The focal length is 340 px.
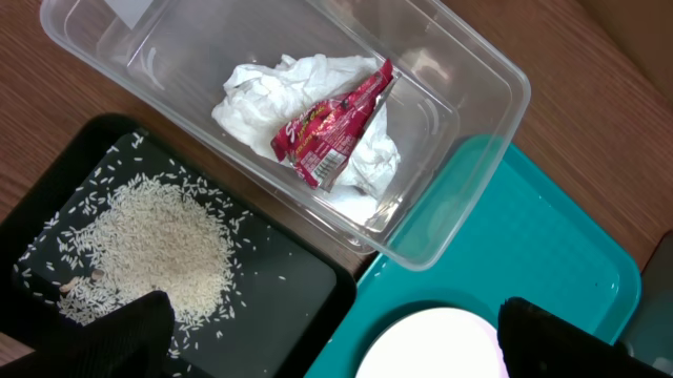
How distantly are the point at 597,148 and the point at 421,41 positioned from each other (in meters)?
0.285

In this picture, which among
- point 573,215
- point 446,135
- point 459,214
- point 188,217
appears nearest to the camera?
point 459,214

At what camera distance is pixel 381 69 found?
301 mm

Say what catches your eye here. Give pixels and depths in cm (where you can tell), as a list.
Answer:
- napkin (264, 96): 29.8 cm
- clear tub (473, 96)

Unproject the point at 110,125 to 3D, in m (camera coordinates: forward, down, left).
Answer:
(0.301, -0.058, 0.202)

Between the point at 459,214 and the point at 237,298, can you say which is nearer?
the point at 459,214

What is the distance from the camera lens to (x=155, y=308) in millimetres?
86

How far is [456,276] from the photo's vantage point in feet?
1.235

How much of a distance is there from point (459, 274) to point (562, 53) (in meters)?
0.297

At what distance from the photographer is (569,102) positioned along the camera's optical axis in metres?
0.413

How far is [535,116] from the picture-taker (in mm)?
403

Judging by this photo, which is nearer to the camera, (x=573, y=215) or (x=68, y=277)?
(x=68, y=277)

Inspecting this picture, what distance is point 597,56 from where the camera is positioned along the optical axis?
16.59 inches

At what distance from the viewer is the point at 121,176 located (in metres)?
0.307

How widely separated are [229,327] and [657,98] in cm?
58.8

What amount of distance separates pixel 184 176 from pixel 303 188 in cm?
11.1

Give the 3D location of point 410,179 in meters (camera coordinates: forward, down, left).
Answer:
(0.361, -0.012, -0.076)

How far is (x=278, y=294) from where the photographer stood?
0.336 metres
